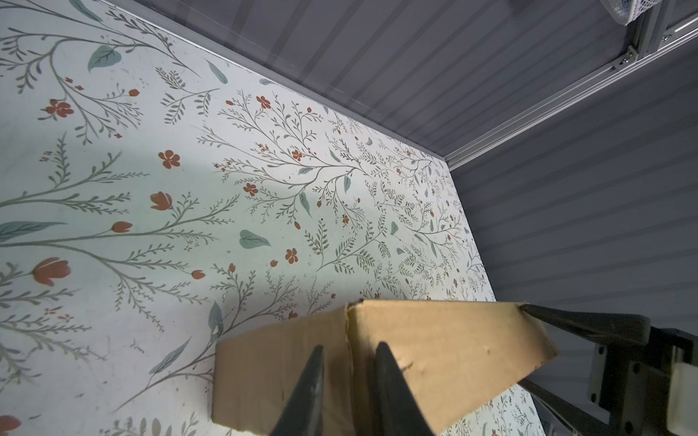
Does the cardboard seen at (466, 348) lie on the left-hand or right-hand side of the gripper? Right
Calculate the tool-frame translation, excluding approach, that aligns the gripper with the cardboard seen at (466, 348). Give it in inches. 2.8 inches right / 1.7 inches down
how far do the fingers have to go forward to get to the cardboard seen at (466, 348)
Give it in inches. 1.4 inches
